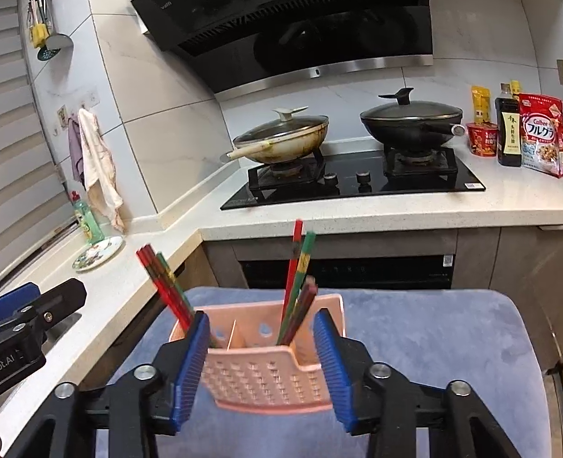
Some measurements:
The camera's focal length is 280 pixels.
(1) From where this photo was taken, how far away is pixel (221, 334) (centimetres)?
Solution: 33 cm from the camera.
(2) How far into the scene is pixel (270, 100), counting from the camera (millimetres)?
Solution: The depth is 1114 mm.
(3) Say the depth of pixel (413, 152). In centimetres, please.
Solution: Somewhere near 79 cm.
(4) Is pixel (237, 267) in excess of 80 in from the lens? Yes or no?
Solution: No
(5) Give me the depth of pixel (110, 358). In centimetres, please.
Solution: Roughly 46 cm.
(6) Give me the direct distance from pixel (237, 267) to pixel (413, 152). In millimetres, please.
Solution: Just about 647 mm.
